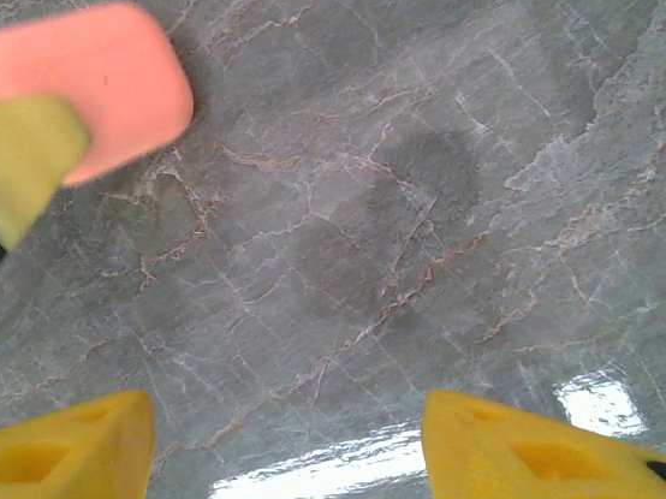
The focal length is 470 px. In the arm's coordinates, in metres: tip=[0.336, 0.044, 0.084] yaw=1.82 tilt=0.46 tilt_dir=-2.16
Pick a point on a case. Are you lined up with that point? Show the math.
Case: at (101, 65)
Going straight down, the gripper lands at: (351, 317)
Gap right in the picture ≈ -0.065 m
Gap up in the picture ≈ 0.078 m
Picture right, in the arm's axes = (cos(yaw), sin(yaw)) = (cos(1.82), sin(1.82)) = (-0.247, 0.969)
Picture up, in the arm's axes = (-sin(yaw), cos(yaw)) = (-0.969, -0.247)
Move = gap right × picture right + gap up × picture up = -0.065 × (-0.247, 0.969) + 0.078 × (-0.969, -0.247) = (-0.060, -0.082) m
Goal = tip + move = (0.336, 0.044) + (-0.060, -0.082) = (0.276, -0.038) m
Length of the move = √((-0.060)² + (-0.082)²) = 0.102 m
Lined up (within 0.02 m)? 0.102 ≥ 0.02, so no
